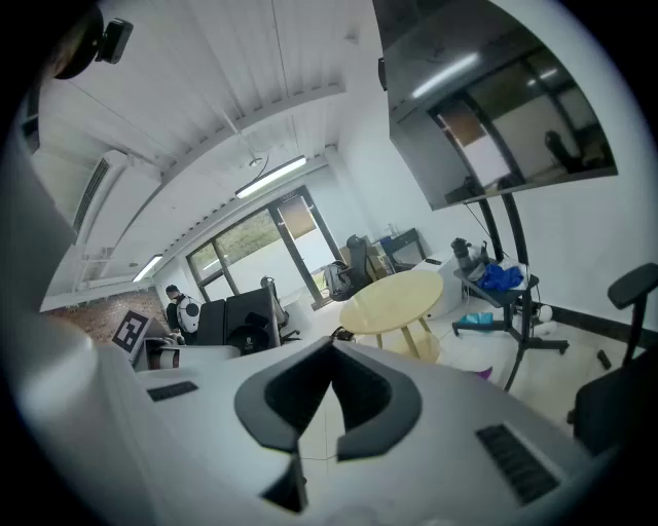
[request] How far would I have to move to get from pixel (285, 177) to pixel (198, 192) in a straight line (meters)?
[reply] Around 1.51 m, point to point.
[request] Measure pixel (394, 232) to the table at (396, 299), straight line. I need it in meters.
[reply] roughly 1.62 m
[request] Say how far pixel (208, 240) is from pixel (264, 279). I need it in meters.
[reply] Just about 2.20 m.
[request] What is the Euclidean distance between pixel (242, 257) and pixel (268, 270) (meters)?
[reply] Around 0.67 m, point to point.
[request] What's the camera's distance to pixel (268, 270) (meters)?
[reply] Its depth is about 3.10 m.
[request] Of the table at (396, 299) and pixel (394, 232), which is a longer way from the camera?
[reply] Farther: pixel (394, 232)
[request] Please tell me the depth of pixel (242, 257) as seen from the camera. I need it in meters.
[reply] That's 3.05 m.
